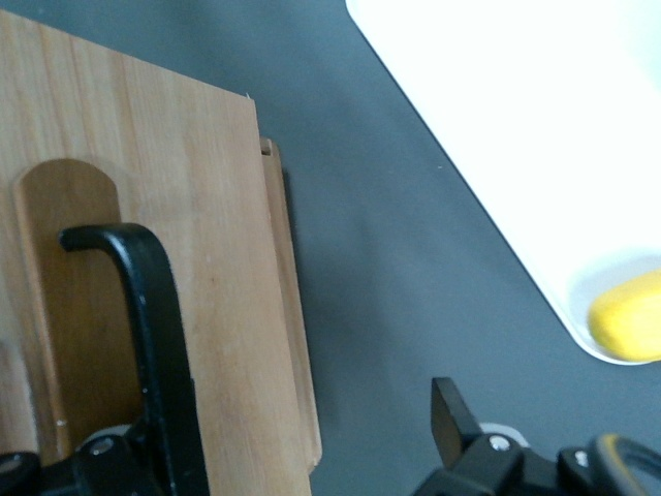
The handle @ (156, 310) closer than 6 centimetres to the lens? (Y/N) N
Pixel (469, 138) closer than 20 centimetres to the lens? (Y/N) N
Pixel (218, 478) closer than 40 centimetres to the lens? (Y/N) Y
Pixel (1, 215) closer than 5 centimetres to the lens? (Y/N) N
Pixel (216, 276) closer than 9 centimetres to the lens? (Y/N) N
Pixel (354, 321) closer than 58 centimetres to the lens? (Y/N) Y
